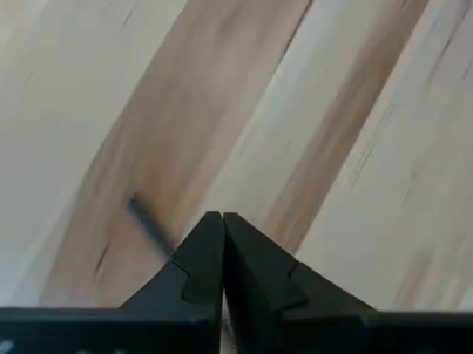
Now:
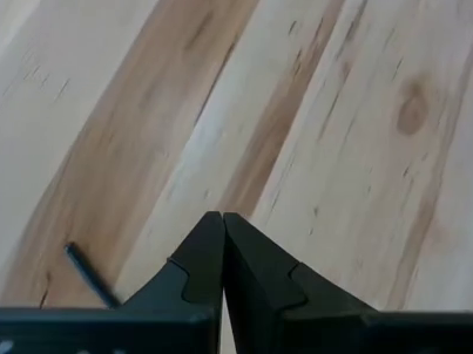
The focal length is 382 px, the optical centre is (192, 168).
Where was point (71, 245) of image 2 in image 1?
[133, 198]
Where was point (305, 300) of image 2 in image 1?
on the gripper
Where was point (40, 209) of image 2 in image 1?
[101, 156]
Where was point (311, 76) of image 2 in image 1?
[422, 9]
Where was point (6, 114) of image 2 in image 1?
[65, 47]
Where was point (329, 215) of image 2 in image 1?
[430, 178]
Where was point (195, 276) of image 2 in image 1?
on the gripper
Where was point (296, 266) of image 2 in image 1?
on the gripper
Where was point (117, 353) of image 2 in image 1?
on the gripper
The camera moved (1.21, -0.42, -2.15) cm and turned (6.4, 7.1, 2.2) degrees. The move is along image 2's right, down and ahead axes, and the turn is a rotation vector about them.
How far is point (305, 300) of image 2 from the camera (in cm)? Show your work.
Match in image 1: it moves with the camera, so can't triangulate
Depth by eye ≈ 6.0 cm
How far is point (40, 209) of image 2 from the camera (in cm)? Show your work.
Match in image 1: (101, 156)
Lens distortion: small
Corrected for the turn = (101, 156) rotated by (-6.4, -7.1, -2.2) degrees = (49, 204)
Disparity in x = 49 - 40 = 9 px, too small to triangulate
Depth by eye ≈ 15.7 cm
